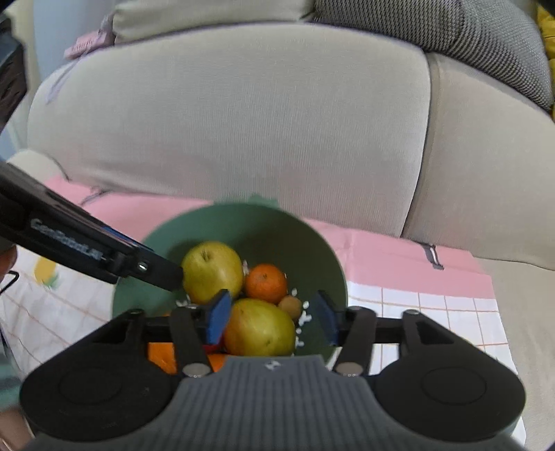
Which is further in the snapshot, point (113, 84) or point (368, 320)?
point (113, 84)

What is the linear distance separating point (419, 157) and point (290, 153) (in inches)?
7.16

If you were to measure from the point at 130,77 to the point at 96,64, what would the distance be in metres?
0.132

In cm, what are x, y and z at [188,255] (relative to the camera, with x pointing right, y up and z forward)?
(-8.2, -1.8, 23.1)

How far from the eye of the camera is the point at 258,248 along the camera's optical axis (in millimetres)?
273

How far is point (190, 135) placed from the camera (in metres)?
0.360

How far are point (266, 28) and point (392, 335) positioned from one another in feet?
1.331

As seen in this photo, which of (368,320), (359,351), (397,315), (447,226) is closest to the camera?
(359,351)

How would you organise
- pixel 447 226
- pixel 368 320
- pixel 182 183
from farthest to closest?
1. pixel 182 183
2. pixel 447 226
3. pixel 368 320

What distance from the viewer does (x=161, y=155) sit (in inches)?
15.09

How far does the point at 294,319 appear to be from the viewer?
0.246 metres

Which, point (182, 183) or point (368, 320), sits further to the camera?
point (182, 183)

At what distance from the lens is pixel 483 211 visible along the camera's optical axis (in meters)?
0.308

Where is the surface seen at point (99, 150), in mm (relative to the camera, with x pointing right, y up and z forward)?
(-351, 170, 405)

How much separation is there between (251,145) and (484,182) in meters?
0.354

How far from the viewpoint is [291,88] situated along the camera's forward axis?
30.9 cm

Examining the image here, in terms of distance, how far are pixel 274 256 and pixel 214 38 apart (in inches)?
13.25

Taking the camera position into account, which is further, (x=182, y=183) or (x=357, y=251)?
(x=182, y=183)

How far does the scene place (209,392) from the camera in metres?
0.047

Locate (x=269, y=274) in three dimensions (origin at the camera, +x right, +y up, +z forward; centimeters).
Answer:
(-0.8, -3.6, 25.0)

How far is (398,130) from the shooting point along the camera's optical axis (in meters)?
0.303

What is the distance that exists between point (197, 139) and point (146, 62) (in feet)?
0.594

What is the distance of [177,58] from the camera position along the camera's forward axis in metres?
0.317
